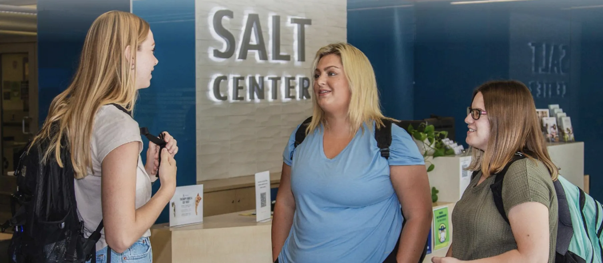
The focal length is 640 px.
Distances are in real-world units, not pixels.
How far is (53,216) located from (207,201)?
366cm

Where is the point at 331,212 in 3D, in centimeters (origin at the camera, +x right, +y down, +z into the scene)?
(10, 26, 207)

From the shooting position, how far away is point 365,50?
7.12 metres

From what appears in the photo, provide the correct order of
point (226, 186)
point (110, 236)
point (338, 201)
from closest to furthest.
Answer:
1. point (110, 236)
2. point (338, 201)
3. point (226, 186)

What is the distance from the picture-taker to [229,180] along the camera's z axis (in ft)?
18.8

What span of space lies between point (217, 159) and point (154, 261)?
7.89ft

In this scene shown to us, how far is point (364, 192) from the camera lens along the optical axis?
2.03 metres

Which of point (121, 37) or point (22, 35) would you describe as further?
point (22, 35)

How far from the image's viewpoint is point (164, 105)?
16.7 feet

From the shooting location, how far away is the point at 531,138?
1.82 metres

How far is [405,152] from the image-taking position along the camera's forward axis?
2.08 m

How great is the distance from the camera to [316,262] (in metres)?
2.08

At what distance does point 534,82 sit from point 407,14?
164 centimetres

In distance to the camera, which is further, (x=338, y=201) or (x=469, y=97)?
(x=469, y=97)

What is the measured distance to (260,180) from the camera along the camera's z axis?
3545 mm

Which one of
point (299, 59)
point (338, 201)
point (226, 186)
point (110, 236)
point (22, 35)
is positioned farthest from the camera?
point (299, 59)

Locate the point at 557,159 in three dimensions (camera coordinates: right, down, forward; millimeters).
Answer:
(2187, 235, 5465)

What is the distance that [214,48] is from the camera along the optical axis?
18.3 feet

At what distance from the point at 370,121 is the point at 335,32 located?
15.7 feet

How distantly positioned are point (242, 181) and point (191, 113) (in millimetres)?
772

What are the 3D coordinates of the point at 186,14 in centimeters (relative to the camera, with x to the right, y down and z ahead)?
(-95, -96, 529)

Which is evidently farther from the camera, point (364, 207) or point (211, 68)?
point (211, 68)

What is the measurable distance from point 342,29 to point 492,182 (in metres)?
5.31
